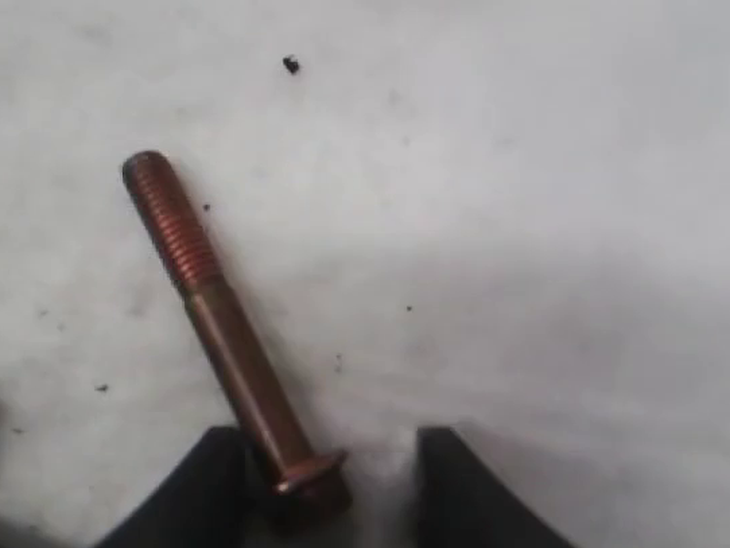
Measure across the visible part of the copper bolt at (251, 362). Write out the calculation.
Actual size ≈ 7.1 cm
Edges: (166, 158), (318, 521)
Size in the image = sqrt((318 - 166)^2 + (521 - 158)^2) = 394 px
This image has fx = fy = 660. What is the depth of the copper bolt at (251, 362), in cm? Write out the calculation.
Depth = focal length * actual size / size in the image = 660 * 7.1 / 394 = 11.9 cm
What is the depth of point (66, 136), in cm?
13.1
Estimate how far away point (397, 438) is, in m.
0.126
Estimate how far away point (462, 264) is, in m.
0.130
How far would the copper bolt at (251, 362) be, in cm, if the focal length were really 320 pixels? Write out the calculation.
Depth = focal length * actual size / size in the image = 320 * 7.1 / 394 = 5.8 cm
